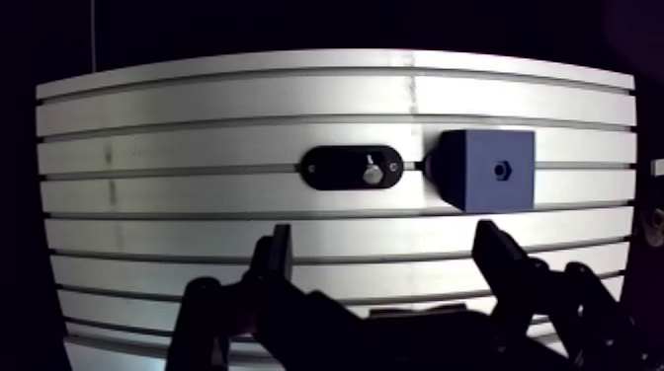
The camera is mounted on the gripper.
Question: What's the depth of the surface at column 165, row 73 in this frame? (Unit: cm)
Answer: 38.3 cm

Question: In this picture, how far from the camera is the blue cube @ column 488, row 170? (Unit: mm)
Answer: 317 mm

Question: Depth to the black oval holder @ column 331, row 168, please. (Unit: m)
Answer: 0.377 m

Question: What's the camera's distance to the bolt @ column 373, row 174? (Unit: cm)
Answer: 33.8 cm

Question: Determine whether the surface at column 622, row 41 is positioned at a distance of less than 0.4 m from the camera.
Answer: no

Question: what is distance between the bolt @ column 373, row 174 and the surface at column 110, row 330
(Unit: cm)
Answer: 39.2 cm

